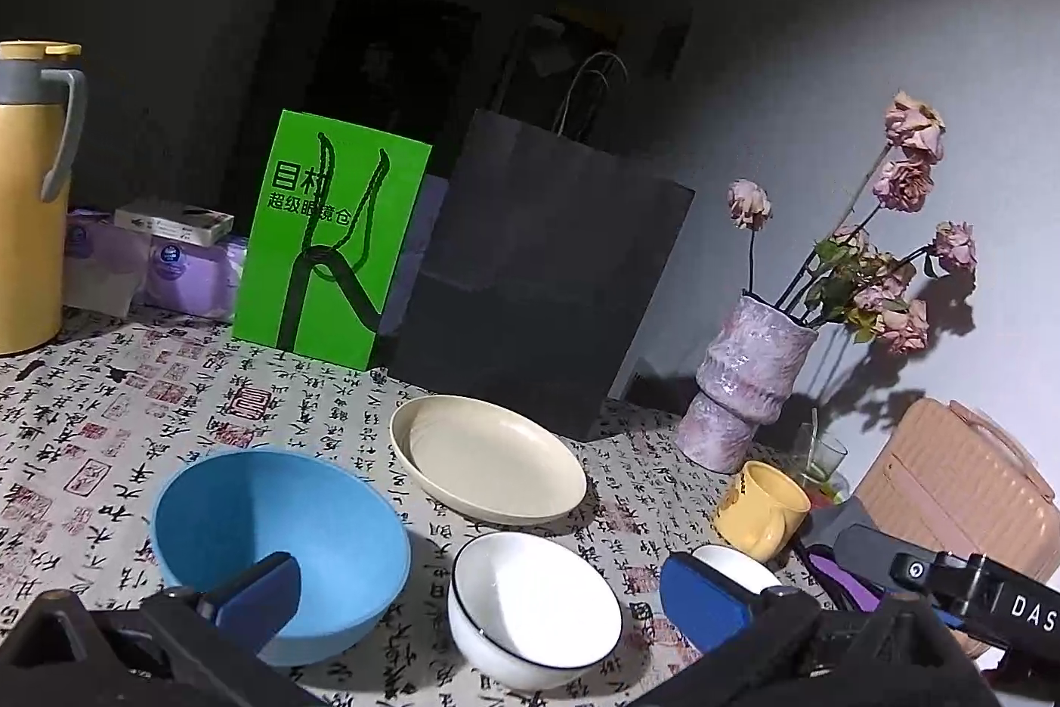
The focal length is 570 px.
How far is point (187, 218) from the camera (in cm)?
58.2
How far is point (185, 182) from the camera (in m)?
2.51
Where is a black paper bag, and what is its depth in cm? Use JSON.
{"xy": [537, 277], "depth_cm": 61.9}
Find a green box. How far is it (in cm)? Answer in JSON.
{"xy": [332, 239], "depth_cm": 59.5}
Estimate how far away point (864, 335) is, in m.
0.60
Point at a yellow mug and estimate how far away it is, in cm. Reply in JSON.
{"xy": [764, 509], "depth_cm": 55.7}
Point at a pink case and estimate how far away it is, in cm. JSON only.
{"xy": [960, 488], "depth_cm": 52.1}
